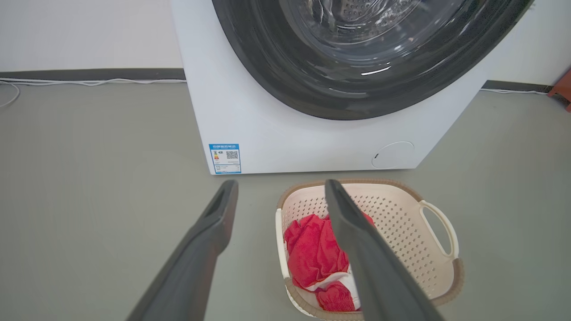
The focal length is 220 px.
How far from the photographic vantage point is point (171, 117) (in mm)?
742

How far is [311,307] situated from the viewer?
0.958 ft

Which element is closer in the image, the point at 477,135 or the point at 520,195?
the point at 520,195

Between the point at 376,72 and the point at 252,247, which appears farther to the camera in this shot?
the point at 252,247

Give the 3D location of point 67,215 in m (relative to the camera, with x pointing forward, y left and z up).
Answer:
(0.488, 0.509, -0.140)

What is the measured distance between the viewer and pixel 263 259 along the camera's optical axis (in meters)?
0.46

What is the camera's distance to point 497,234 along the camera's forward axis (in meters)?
0.53

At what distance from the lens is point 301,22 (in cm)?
32.1

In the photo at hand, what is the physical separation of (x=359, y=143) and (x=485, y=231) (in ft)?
1.32

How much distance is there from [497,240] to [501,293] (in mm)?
133

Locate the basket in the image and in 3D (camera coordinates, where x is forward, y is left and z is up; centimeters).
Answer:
[392, 223], at (46.1, -23.4, -14.5)

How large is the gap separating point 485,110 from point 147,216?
1.31 metres

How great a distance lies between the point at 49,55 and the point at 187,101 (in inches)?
24.29

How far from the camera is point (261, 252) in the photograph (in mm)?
464

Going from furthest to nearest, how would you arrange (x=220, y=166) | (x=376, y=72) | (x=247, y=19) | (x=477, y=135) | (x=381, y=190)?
(x=477, y=135) → (x=220, y=166) → (x=381, y=190) → (x=376, y=72) → (x=247, y=19)

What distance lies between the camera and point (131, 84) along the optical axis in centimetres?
87.5

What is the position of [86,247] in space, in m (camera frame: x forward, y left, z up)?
(0.446, 0.422, -0.197)

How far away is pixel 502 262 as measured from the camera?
47.9 cm
